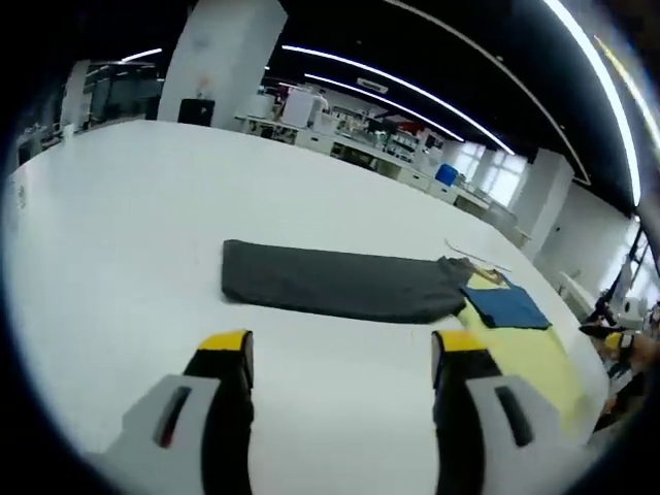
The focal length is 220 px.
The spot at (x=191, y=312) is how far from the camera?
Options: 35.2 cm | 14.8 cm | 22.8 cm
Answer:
14.8 cm
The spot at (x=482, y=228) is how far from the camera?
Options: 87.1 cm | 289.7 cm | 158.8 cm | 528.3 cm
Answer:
87.1 cm
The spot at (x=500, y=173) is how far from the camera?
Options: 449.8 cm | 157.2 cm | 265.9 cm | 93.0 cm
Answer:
449.8 cm
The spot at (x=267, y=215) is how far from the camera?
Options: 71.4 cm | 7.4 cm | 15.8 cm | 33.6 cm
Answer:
33.6 cm
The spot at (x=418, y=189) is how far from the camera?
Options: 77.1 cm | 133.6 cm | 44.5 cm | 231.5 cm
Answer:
231.5 cm
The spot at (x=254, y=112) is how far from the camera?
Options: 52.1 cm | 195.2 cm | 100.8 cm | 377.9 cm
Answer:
195.2 cm
